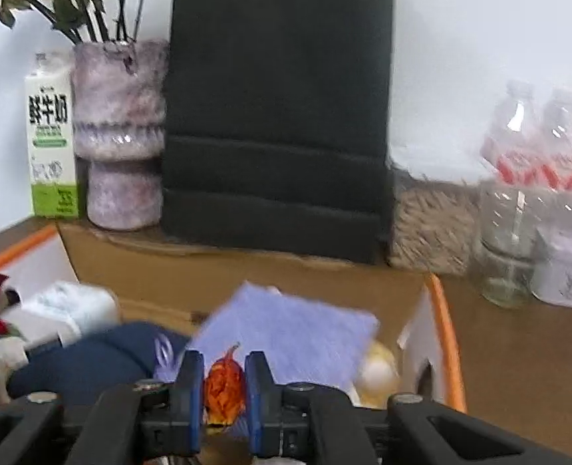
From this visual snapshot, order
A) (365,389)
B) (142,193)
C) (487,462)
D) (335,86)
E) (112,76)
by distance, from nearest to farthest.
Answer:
(487,462)
(365,389)
(335,86)
(112,76)
(142,193)

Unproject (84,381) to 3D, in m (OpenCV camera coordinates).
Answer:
(-0.115, 0.087, 0.260)

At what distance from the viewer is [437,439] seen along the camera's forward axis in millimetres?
75

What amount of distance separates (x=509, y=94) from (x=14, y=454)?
23.45 inches

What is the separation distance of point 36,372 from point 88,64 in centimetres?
41.0

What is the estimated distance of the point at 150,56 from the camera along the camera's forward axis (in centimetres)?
54.9

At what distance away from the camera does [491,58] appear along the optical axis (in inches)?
21.67

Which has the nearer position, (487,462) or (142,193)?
(487,462)

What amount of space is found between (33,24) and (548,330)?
0.820 meters

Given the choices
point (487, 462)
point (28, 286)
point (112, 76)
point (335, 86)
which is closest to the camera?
point (487, 462)

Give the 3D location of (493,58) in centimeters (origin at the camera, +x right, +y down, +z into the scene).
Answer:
(26.2, -21.3, 55.0)

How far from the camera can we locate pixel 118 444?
0.070m

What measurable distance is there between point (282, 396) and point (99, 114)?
1.737ft

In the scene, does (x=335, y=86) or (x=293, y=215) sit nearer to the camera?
(x=335, y=86)

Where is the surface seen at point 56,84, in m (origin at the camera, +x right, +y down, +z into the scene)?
(-0.299, -0.201, 0.587)

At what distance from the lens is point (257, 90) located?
1.706 ft

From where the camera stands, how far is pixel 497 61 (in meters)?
0.550

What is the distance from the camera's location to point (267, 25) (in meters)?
0.496

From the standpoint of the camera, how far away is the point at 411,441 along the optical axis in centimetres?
7.7

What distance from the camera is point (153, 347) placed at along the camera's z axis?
1.022 feet

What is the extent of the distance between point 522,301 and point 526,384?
0.504ft

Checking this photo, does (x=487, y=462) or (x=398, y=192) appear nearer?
(x=487, y=462)

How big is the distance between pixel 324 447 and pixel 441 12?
23.31 inches
